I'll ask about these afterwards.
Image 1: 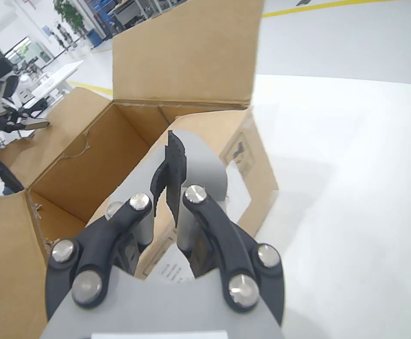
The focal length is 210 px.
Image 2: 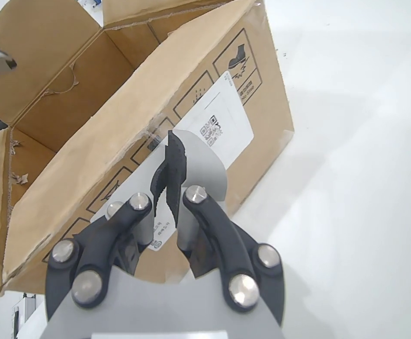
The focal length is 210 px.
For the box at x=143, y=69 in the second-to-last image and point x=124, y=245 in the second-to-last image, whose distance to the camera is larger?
the box at x=143, y=69 in the second-to-last image
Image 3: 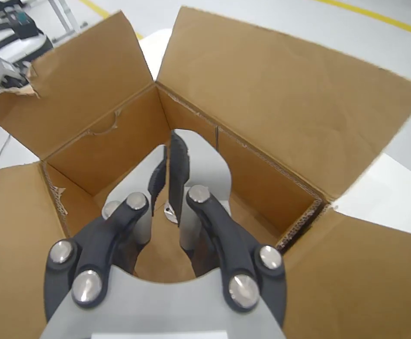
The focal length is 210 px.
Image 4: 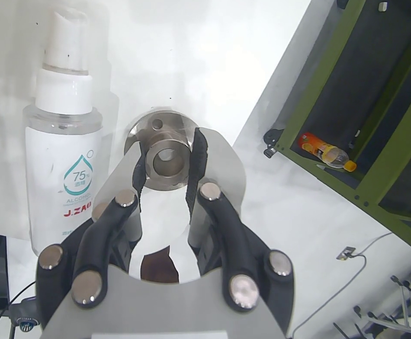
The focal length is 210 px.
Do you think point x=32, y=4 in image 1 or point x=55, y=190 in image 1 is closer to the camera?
point x=55, y=190 in image 1
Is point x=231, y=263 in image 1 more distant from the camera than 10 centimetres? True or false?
false
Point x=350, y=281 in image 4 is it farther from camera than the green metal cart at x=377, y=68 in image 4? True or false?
true
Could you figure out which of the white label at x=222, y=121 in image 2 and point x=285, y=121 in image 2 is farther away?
point x=285, y=121 in image 2
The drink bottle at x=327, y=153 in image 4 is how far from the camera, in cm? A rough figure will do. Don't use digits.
seventy-four centimetres
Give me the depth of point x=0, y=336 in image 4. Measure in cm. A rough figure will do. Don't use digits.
eighty-three centimetres
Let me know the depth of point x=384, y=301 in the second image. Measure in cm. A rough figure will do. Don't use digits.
sixteen centimetres
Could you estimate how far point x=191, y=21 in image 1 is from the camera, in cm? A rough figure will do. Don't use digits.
twenty-three centimetres
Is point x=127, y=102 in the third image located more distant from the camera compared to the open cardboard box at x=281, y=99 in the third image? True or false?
true
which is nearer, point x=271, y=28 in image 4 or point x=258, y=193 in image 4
point x=271, y=28 in image 4
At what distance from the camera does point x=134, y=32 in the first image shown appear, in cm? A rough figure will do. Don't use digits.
thirty-one centimetres
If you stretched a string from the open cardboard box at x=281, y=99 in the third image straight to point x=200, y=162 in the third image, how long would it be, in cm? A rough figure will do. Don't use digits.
seventeen centimetres
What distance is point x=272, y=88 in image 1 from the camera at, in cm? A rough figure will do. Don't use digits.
forty-five centimetres
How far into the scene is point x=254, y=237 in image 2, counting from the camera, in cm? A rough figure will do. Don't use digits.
twenty-two centimetres
